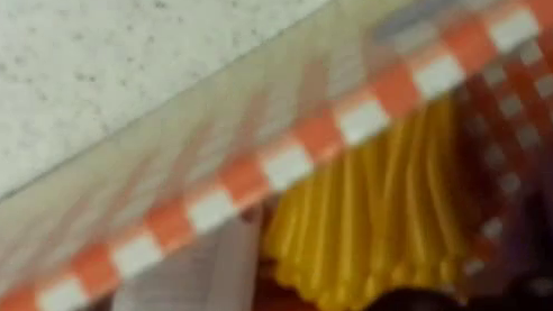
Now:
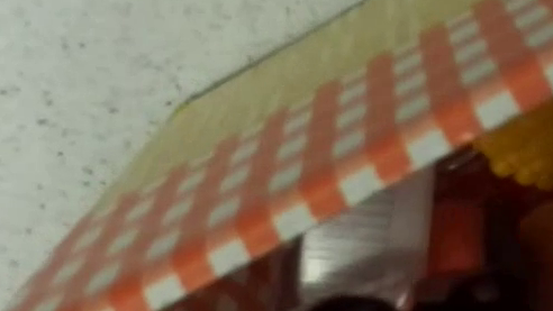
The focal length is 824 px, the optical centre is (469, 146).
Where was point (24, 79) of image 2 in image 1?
out of view
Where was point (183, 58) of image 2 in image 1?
out of view
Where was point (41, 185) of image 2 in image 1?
out of view
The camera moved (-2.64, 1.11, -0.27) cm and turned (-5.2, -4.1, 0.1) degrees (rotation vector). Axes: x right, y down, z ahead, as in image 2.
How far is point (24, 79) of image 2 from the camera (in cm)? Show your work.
Same point in image 1: out of view, so can't triangulate
Estimated depth ≈ 19.0 cm
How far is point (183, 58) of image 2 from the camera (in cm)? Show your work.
Same point in image 1: out of view, so can't triangulate
Estimated depth ≈ 19.6 cm
